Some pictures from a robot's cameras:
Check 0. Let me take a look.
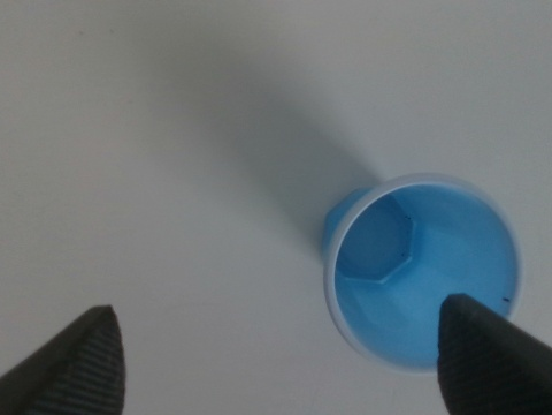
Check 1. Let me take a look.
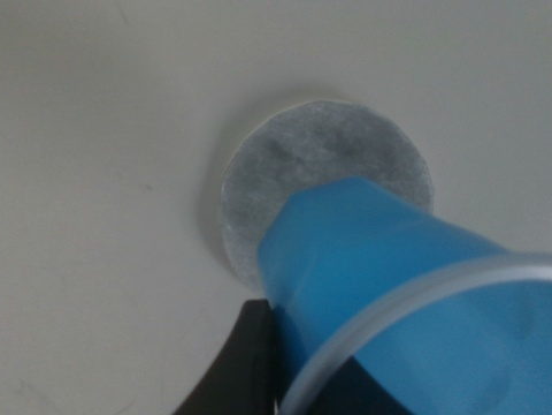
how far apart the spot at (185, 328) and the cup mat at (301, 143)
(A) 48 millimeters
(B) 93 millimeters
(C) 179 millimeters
(B)
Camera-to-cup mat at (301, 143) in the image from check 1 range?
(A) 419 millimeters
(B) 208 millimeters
(B)
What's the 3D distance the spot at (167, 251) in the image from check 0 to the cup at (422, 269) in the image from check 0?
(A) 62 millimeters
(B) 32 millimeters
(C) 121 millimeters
(C)
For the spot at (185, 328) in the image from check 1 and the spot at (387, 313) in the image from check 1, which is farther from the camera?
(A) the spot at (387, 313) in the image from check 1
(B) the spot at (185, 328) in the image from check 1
(B)
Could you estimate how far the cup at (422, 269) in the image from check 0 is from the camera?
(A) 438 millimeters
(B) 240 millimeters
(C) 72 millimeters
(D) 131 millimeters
(B)
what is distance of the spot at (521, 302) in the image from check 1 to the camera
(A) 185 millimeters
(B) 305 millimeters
(A)
